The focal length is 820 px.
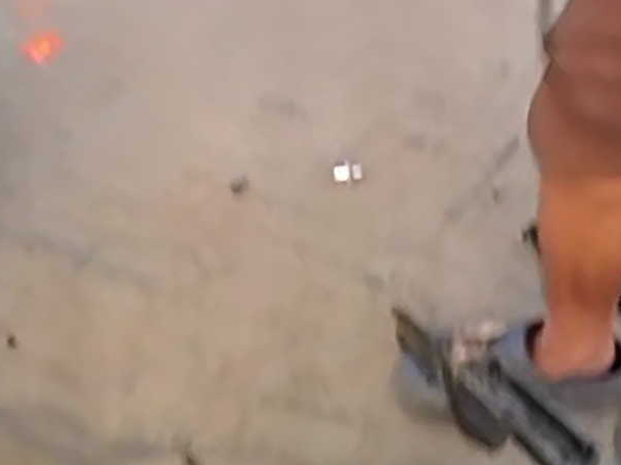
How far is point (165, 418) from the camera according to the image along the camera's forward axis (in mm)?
964

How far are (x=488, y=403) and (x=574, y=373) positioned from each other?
364 mm

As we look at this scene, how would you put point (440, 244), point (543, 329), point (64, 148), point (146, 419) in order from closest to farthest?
point (543, 329) < point (146, 419) < point (440, 244) < point (64, 148)

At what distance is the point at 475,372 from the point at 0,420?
0.630 meters

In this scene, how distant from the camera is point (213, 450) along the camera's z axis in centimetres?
93.2

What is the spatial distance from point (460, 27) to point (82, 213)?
0.663m

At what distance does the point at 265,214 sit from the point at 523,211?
0.353 m

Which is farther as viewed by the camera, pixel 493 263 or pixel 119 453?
pixel 493 263

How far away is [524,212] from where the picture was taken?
43.46 inches

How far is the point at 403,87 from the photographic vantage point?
4.061 feet

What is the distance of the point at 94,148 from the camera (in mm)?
1227

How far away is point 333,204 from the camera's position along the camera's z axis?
3.652 feet

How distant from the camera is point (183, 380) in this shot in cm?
99.0

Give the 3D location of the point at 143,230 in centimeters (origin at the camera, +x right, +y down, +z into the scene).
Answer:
(-21.9, -0.3, 111.2)

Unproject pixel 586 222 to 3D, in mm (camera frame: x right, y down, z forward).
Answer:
(228, -8, 654)

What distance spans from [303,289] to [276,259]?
6.0cm

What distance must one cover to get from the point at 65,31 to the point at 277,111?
1.327 ft

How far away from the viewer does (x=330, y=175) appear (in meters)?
1.140

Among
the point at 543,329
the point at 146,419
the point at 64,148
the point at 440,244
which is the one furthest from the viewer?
the point at 64,148

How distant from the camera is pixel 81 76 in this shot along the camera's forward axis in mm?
1324

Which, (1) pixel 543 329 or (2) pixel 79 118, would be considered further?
(2) pixel 79 118

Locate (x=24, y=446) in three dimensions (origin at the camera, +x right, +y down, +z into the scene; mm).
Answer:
(-318, 239, 954)
